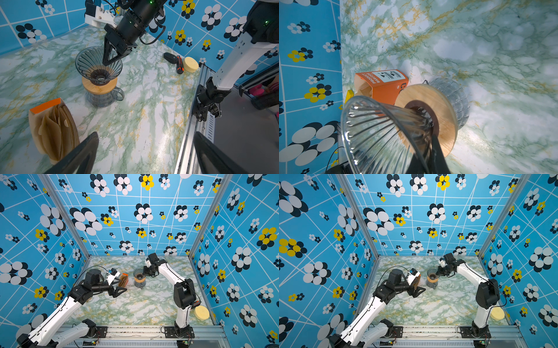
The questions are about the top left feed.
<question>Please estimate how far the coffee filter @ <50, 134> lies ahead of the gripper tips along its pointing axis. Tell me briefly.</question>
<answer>0.088m along the approach axis.</answer>
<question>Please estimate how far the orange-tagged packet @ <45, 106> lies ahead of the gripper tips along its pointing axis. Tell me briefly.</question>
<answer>0.114m along the approach axis.</answer>
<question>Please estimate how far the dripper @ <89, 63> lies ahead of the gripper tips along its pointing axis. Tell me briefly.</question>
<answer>0.206m along the approach axis.</answer>
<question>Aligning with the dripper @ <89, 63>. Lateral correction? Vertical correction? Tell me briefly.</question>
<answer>Needs 0.155m left and 0.006m up to point at the dripper @ <89, 63>.</answer>
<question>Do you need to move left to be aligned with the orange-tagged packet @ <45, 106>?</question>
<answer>Yes</answer>
